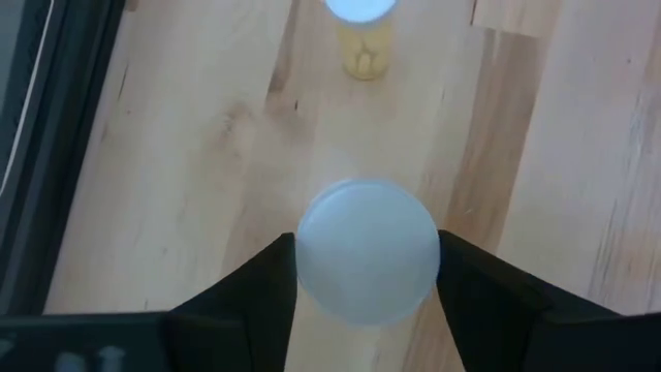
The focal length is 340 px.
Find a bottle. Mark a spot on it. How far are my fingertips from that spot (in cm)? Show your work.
Where the fingertips would meet: at (364, 247), depth ~ 11.0 cm
Bottle: at (364, 251), depth ~ 10.3 cm
Forward = object depth - fingertip depth = 10.3 - 11.0 = -0.7 cm
Right of the fingertips ~ -0.1 cm
Down from the fingertips ~ 0.0 cm
Straight-line distance = sqrt(forward**2 + right**2 + down**2) = sqrt((-0.7)**2 + (-0.1)**2 + 0.0**2) = 0.7 cm
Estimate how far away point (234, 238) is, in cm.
17.8
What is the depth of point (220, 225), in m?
0.18
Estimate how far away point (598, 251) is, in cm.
15.8
